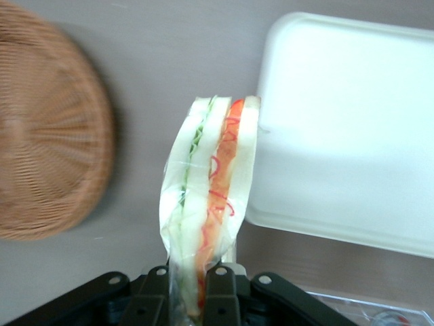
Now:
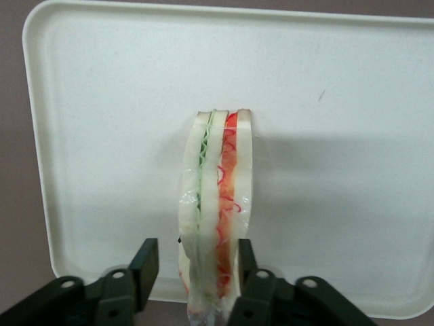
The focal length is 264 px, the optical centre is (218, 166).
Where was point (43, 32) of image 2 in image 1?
[284, 35]
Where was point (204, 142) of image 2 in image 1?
moved
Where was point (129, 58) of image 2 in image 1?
[340, 59]
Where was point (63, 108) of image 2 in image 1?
[281, 88]
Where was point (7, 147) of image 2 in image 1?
hidden
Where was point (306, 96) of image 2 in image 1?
out of view
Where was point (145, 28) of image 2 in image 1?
[357, 40]
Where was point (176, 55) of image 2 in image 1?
[374, 61]
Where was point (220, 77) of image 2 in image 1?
[401, 79]
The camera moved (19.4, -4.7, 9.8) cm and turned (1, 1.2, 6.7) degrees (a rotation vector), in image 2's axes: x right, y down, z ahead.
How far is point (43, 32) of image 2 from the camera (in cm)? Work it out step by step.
Same point in image 1: (284, 35)
Lens distortion: small
Corrected for the turn = (284, 35) rotated by (-1, -1.2, -6.7) degrees = (262, 35)
Shift in x = 262 - 43 = 219 px
Pixels from centre = 262 - 218 = 44 px
Depth = (focal length * move right - pixels from centre * move ahead) / shift = (264 * 19.4 - 44 * 9.8) / 219 = (5121.6 - 431.2) / 219 = 4690.4 / 219 = 21.4 cm
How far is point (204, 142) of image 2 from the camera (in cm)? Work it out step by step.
Same point in image 1: it moved, so can't triangulate
Estimated depth ~ 19.4 cm
